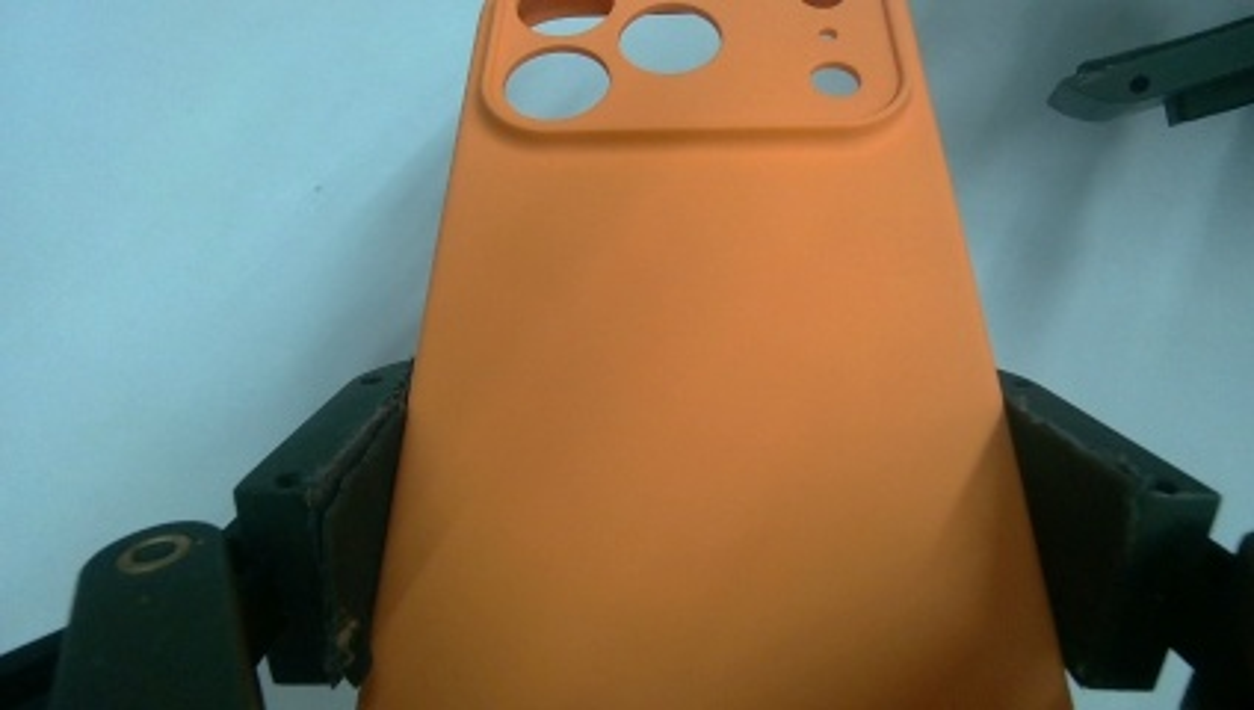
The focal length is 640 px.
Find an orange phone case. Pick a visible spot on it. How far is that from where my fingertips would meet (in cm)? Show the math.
Where the fingertips would meet: pixel (681, 397), depth: about 11.4 cm
Orange phone case: pixel (711, 513), depth: about 7.1 cm
Forward = object depth - fingertip depth = 7.1 - 11.4 = -4.3 cm
Right of the fingertips: about 0.0 cm
Down from the fingertips: about 1.0 cm
Straight-line distance = sqrt(forward^2 + right^2 + down^2) = sqrt((-4.3)^2 + 0.0^2 + 1.0^2) = 4.4 cm
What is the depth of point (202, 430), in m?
0.136
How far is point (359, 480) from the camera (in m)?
0.067
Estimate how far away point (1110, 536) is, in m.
0.064
